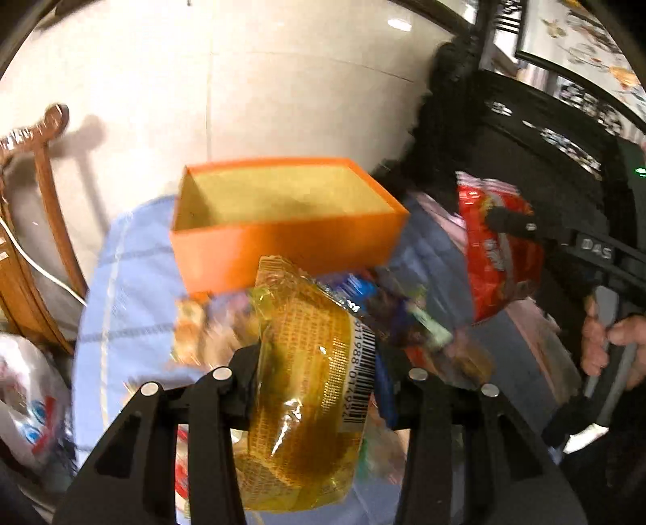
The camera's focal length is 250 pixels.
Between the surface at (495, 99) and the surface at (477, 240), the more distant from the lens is the surface at (495, 99).
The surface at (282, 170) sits 444 millimeters from the camera.
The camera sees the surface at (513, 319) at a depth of 363 millimeters.
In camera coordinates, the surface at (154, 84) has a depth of 281 millimeters.
